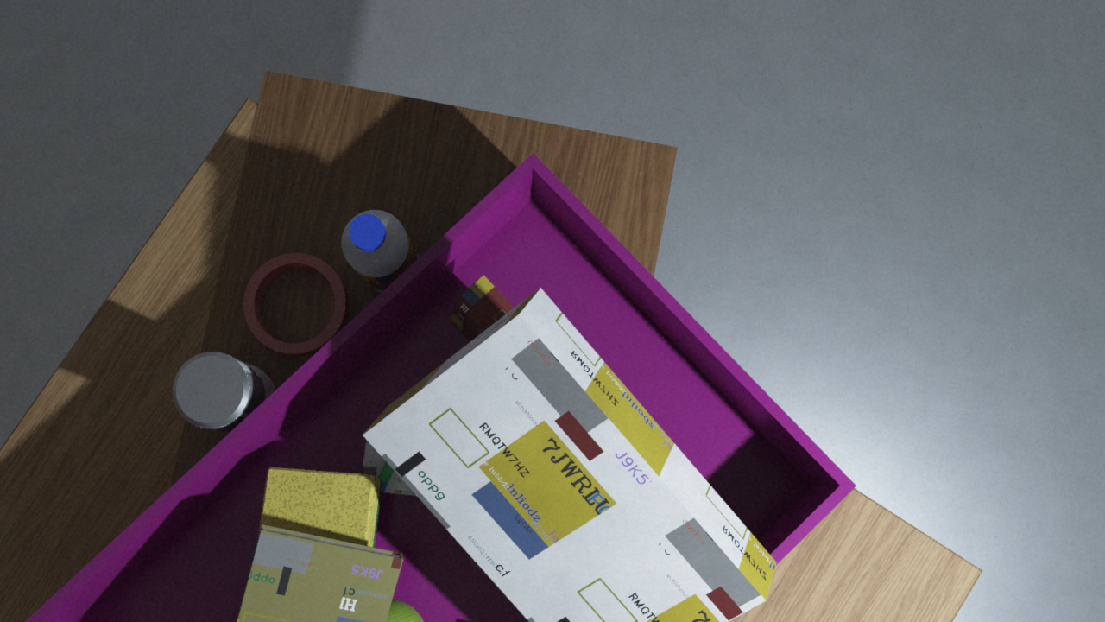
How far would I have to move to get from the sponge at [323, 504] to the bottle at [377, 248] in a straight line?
I'd say 23.0 cm.
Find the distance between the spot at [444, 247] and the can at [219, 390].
Approximately 22.8 cm.
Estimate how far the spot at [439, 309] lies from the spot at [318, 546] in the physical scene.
Roughly 27.3 cm.
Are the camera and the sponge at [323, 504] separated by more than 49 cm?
Yes
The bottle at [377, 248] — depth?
Somewhere near 112.5 cm.
